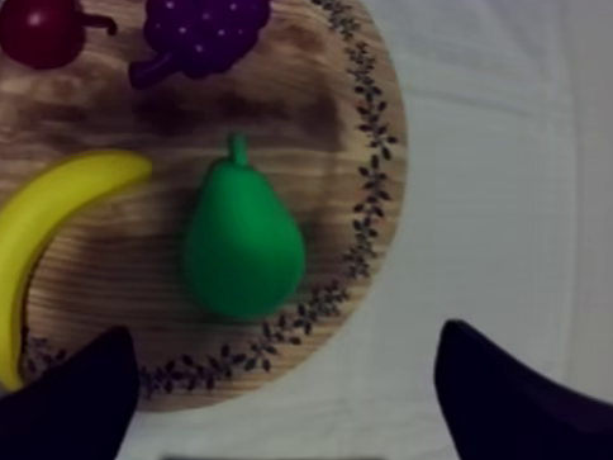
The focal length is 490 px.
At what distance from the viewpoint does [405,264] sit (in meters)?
0.32

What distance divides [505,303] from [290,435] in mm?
192

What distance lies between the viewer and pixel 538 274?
0.37 metres

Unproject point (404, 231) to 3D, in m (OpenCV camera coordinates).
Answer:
(0.065, 0.001, 0.322)

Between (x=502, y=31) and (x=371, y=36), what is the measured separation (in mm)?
128

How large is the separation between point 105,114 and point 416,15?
214 mm

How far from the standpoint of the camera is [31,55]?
0.21 m

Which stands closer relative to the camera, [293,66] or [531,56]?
[293,66]

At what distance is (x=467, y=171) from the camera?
1.108 ft

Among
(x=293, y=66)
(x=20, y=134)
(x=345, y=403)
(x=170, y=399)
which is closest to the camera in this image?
(x=20, y=134)

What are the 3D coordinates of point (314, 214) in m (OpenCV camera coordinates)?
(0.005, -0.009, 0.289)

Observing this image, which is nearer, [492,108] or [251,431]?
[251,431]

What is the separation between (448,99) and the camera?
327mm

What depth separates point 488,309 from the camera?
1.163 ft

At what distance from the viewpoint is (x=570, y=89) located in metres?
0.37

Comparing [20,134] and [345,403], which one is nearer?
[20,134]

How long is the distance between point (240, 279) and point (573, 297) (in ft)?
1.04

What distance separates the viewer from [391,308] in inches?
12.70

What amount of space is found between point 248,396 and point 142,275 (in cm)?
9.9

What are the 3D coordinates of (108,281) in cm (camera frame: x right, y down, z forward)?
(-10.7, 2.8, 25.1)

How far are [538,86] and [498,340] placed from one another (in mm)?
208

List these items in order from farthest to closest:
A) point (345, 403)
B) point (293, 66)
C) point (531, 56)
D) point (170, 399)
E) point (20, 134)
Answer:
point (531, 56)
point (345, 403)
point (293, 66)
point (170, 399)
point (20, 134)

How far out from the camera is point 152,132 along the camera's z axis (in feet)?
0.84
